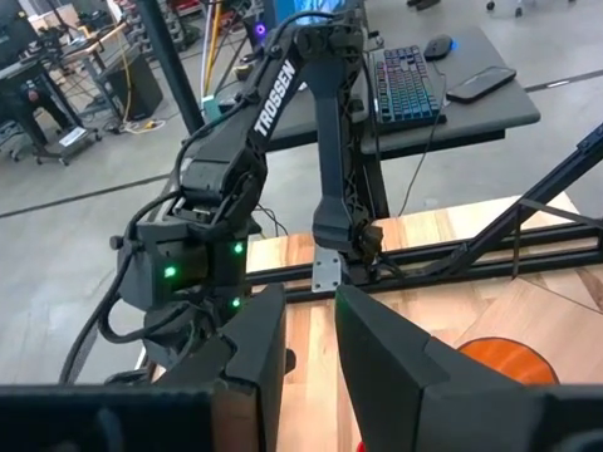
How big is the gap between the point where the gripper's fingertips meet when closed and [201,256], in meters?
0.29

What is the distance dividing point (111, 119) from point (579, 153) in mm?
4734

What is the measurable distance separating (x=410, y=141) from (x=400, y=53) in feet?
1.51

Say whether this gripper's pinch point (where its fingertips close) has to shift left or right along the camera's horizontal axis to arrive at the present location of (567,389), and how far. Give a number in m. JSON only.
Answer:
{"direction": "right", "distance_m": 0.021}

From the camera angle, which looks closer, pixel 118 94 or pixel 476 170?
pixel 476 170

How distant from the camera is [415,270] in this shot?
0.68 meters

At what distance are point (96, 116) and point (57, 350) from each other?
3375mm

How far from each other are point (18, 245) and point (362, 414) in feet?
12.16

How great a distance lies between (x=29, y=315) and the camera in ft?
7.59

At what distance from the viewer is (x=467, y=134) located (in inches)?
35.14

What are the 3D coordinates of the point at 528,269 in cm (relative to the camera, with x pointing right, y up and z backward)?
(34.4, -6.6, -64.0)

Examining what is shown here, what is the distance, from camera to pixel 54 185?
3749 millimetres

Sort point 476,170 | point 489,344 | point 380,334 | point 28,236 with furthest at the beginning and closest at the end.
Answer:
point 28,236, point 476,170, point 489,344, point 380,334

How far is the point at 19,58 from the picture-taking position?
12.313 feet

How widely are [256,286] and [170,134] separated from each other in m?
3.53

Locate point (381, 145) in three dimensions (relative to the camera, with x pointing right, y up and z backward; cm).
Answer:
(17.7, 18.2, -93.1)

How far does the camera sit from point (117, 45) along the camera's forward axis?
14.182 ft

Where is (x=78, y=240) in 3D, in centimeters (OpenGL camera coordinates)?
(-163.2, -10.5, -285.4)

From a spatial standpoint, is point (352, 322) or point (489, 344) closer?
point (352, 322)

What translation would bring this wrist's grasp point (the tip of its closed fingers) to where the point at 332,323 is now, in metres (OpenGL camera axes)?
(0.047, -0.139, -0.559)

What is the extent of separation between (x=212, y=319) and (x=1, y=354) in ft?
7.85

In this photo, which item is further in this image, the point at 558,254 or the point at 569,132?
the point at 569,132

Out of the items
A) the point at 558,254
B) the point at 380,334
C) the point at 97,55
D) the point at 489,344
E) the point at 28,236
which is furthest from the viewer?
the point at 97,55

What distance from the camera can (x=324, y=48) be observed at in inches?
19.41

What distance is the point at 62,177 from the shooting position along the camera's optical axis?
3845 mm

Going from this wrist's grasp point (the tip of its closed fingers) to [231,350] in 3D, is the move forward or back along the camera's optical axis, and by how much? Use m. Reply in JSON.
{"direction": "back", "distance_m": 0.042}

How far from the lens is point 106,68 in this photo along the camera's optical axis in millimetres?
4061
